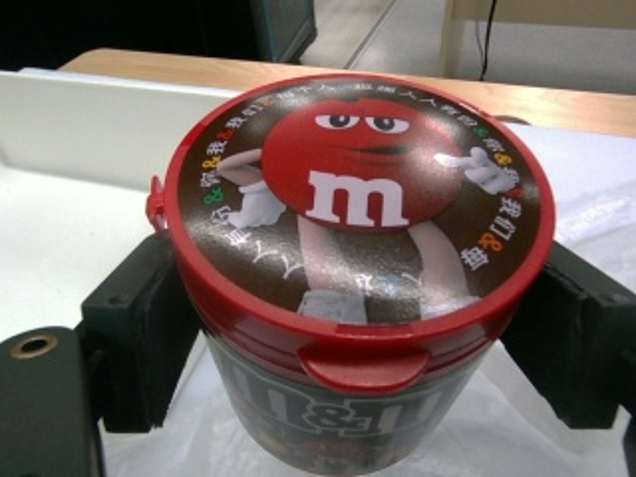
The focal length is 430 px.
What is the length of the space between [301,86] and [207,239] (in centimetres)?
4.4

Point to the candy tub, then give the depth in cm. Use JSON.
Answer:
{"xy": [356, 209], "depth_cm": 6.9}

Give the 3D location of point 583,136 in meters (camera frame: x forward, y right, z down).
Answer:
(0.329, 0.204, -0.079)

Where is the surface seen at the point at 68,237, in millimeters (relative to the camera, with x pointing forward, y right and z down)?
(302, -175, -1)

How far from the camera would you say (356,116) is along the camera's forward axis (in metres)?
0.084

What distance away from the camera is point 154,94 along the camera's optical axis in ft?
0.891

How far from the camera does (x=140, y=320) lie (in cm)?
6.7

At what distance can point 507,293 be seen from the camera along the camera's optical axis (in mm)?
61

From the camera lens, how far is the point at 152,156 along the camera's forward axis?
306 millimetres

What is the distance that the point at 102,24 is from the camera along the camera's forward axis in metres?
1.084

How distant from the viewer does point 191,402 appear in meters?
0.211

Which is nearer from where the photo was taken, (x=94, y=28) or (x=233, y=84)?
(x=233, y=84)

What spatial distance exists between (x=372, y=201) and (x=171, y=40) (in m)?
1.394

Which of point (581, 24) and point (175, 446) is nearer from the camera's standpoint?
point (175, 446)

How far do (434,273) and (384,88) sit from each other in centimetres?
4.7

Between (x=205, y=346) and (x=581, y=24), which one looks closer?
(x=205, y=346)

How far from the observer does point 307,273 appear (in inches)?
2.39

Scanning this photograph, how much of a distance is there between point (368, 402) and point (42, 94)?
1.121 feet
